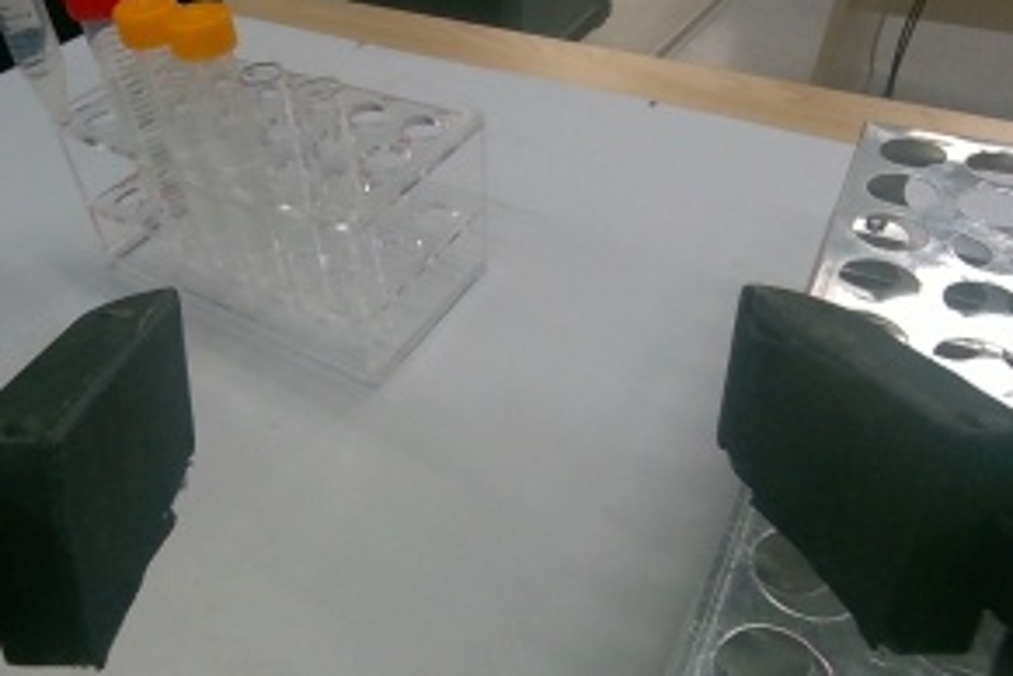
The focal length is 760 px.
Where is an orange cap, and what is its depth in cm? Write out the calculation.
Pixel: (200, 22)
Opposite edges: (172, 31), (234, 31)
Apparent size = 234 - 172 = 62 px
Actual size ≈ 1.9 cm
Depth = focal length · actual size / apparent size = 760 · 1.9 / 62 = 23.3 cm
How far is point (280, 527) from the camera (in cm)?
24.0
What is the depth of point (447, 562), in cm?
22.7
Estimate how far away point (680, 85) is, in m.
0.474
